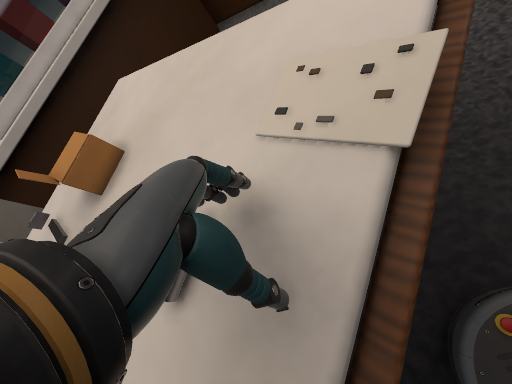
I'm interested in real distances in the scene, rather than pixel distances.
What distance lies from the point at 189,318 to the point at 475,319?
0.736m

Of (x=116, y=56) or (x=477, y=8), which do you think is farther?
(x=116, y=56)

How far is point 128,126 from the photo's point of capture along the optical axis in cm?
60.0

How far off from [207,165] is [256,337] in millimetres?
165

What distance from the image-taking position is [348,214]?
0.185m

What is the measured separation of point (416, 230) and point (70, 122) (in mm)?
2339

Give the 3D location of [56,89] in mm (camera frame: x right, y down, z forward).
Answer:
(-1569, -806, 1590)

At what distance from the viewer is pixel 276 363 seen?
0.173 m

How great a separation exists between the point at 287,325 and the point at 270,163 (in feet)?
0.567

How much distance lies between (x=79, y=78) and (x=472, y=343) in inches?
105.54

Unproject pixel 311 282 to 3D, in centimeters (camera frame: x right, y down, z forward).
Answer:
(5.0, 8.1, 18.1)

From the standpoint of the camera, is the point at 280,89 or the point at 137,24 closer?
the point at 280,89

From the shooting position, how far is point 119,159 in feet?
1.749

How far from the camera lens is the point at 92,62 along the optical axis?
1.724m

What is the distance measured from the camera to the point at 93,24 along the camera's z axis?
5.303ft

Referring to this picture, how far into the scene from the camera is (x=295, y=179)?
0.228m

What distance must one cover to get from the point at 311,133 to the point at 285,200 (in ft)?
0.273

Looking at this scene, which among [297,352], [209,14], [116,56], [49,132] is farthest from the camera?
[209,14]

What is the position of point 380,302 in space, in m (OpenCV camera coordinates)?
(0.112, 0.099, 0.182)

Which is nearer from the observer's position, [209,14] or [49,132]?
[49,132]

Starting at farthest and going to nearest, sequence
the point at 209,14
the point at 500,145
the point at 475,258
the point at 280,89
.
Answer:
the point at 209,14 → the point at 500,145 → the point at 475,258 → the point at 280,89

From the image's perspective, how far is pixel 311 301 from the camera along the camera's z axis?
0.576ft

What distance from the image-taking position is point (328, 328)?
6.38 inches
